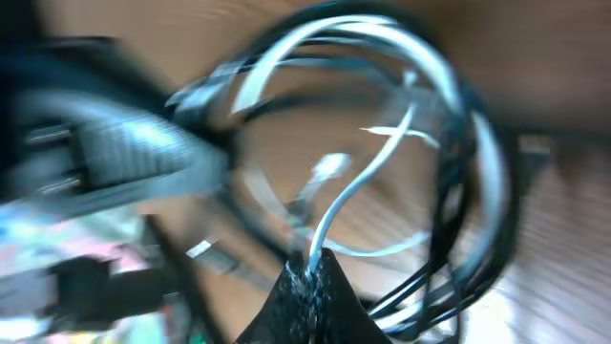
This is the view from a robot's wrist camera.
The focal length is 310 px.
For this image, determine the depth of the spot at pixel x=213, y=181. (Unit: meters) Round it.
0.11 m
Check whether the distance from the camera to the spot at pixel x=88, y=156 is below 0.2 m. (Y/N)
Y
